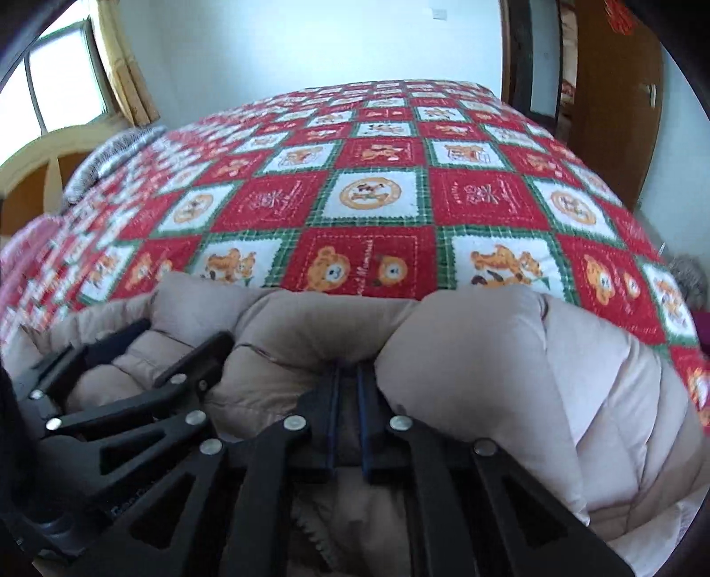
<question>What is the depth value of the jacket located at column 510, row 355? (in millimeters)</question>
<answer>72 mm</answer>
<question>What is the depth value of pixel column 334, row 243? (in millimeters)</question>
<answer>177 mm</answer>
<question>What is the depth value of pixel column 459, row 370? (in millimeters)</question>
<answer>77 mm</answer>
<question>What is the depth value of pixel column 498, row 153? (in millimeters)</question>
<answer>241 mm</answer>
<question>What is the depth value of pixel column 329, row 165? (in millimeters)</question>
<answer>254 mm</answer>
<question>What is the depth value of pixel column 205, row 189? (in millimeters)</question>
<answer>275 mm</answer>
